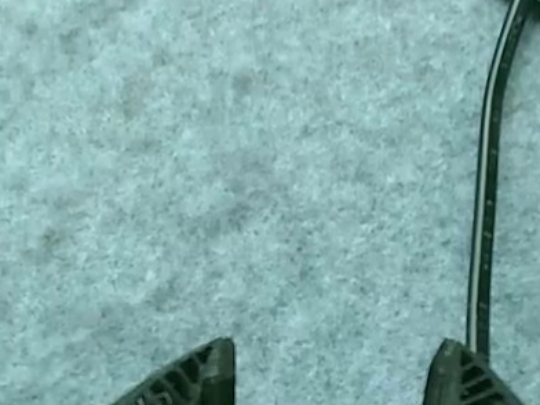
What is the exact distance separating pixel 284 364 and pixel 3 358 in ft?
0.231

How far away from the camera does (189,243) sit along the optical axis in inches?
6.26

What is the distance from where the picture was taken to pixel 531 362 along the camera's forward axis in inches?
5.64

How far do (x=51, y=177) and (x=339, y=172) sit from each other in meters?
0.076

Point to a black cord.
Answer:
(491, 179)

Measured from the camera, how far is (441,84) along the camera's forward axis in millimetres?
166

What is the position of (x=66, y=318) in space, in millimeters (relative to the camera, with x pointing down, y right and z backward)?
(29, -51, -156)

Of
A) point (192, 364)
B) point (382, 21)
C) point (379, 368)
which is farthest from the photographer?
point (382, 21)

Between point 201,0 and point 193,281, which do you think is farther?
point 201,0

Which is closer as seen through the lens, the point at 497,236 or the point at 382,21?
the point at 497,236

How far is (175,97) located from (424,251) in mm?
78

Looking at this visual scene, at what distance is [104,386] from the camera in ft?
0.492

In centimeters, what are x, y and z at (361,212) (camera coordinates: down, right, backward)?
(0.3, 2.3, -15.8)

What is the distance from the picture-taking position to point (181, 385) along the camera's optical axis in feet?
0.351

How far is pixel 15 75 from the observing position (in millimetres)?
178

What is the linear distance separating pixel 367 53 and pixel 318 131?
0.026 m

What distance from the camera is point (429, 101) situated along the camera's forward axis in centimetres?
16.5

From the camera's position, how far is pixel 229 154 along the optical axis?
16.5 cm
